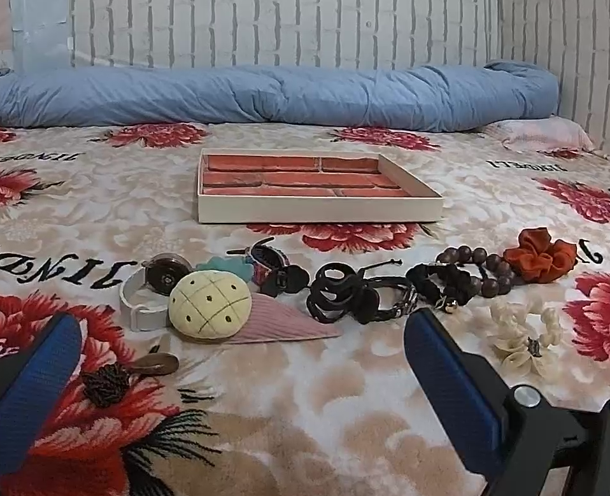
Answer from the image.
By my estimate, the rolled blue duvet seen at column 259, row 97 is 40.3 inches from the camera.
Looking at the red scrunchie seen at column 540, row 252 and the spot at column 170, row 437, the camera sits closer to the spot at column 170, row 437.
Relative to the camera, the spot at column 89, row 151 is deeper than the cream tray seen at column 318, row 212 by 9.1 inches.
